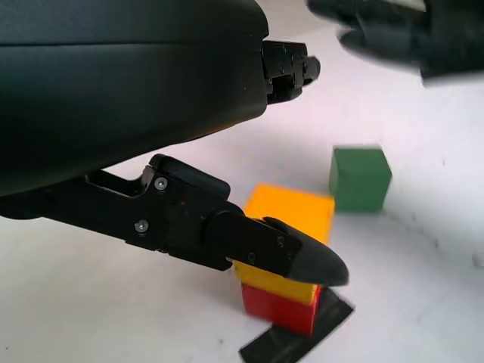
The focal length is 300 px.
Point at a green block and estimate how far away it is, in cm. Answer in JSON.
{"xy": [360, 175], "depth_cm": 24.8}
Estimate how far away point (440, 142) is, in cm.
34.7
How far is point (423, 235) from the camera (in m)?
0.258
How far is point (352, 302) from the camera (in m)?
0.219
